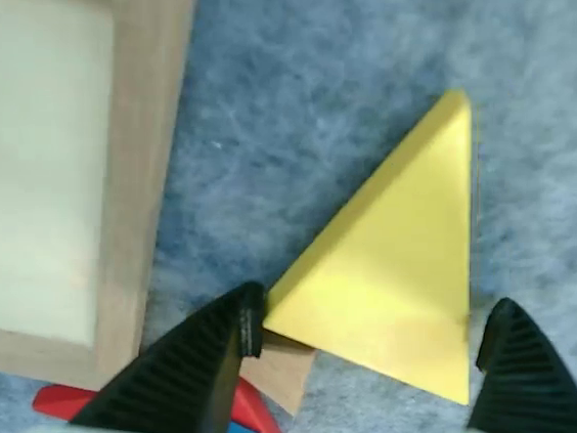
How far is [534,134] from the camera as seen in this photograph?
3.42 inches

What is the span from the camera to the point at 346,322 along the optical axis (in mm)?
109

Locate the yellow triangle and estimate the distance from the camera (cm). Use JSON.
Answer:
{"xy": [393, 270], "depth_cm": 9.8}

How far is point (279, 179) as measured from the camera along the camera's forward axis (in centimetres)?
9.6

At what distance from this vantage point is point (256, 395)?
5.61 inches

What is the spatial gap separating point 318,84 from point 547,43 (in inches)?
1.52

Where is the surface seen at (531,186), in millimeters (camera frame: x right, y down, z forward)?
(50, -6, 94)

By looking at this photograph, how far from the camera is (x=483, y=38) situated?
0.250ft

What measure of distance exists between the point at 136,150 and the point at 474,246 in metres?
0.075

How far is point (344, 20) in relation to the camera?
0.076m

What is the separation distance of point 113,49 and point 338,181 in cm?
4.8

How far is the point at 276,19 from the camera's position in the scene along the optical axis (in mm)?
76

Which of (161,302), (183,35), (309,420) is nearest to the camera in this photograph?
(183,35)

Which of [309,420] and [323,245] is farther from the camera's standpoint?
[309,420]

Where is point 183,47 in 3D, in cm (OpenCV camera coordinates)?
(-1.7, -2.8, 7.6)

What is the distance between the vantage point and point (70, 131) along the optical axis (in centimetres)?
8.8

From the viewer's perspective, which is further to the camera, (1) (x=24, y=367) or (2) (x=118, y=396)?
(1) (x=24, y=367)

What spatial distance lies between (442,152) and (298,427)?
0.118m
